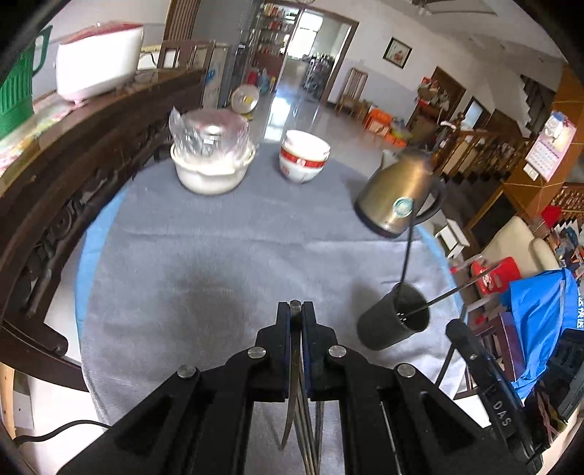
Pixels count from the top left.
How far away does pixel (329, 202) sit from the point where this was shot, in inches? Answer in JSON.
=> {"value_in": 21.5}
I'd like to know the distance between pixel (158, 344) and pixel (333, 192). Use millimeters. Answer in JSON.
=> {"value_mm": 527}
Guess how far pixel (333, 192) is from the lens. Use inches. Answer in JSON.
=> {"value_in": 22.9}
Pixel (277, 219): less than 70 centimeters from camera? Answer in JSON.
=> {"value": true}
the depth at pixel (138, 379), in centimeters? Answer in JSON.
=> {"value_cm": 20.3}
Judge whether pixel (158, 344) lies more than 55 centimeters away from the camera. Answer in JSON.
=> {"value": false}
